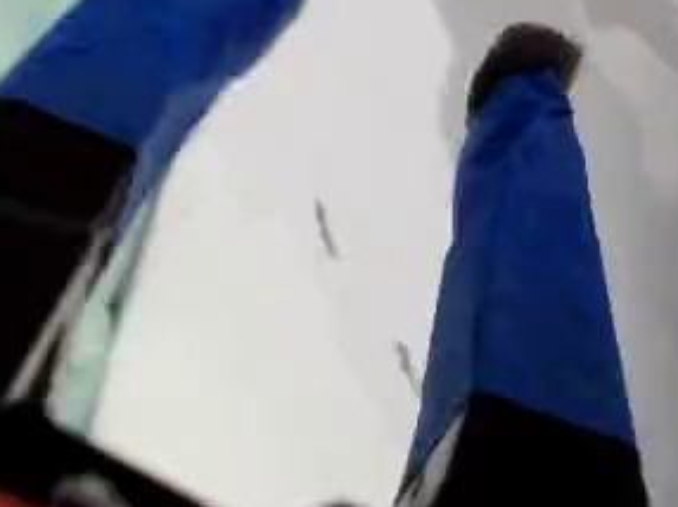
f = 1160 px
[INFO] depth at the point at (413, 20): 6.9 inches
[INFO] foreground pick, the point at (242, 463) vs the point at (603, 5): the point at (603, 5)
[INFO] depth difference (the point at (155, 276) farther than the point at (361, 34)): 2.8 inches
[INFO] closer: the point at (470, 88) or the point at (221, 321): the point at (470, 88)
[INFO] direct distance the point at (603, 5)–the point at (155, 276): 5.4 inches
